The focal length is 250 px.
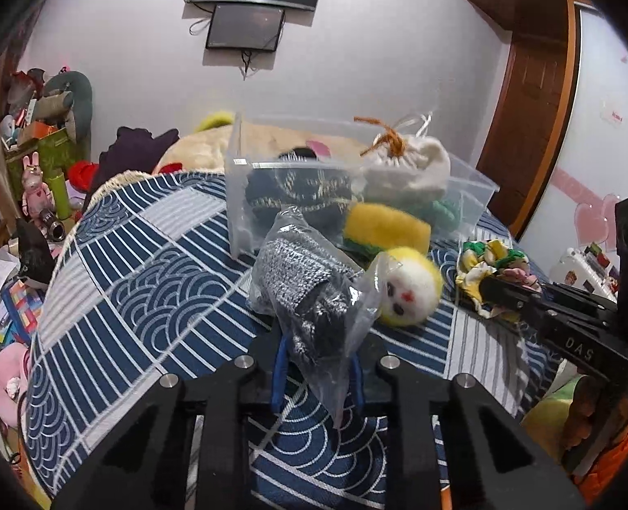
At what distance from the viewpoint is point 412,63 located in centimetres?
127.1

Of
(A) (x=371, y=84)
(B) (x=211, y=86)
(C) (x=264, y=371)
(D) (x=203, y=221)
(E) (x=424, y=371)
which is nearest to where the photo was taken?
(C) (x=264, y=371)

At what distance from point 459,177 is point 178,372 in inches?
12.70

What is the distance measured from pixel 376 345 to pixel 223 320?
0.10 m

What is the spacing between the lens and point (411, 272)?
13.2cm

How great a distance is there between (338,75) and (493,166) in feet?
5.03

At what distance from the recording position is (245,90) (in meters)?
1.20

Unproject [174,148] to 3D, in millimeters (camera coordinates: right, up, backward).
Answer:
(-386, 293, -574)

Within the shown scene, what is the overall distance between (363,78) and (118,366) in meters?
1.75

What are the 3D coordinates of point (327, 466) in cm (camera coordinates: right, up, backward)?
(0.6, -9.9, -8.6)

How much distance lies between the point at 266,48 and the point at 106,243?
139.1cm

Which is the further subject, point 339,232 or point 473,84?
point 473,84

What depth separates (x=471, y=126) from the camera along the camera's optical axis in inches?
67.29

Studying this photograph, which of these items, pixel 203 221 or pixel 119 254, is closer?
pixel 119 254

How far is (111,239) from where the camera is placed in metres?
0.18

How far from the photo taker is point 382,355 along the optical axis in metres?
0.08

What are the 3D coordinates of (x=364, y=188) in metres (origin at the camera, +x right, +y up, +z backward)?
(0.035, 0.046, -0.170)

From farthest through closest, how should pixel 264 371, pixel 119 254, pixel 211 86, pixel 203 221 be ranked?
pixel 211 86 → pixel 203 221 → pixel 119 254 → pixel 264 371

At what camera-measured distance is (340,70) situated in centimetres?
124.5

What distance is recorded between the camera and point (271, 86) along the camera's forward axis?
1224 mm

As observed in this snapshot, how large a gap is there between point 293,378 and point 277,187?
0.11 m

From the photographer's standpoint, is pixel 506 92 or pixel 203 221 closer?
pixel 203 221

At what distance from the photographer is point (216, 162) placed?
56.9cm
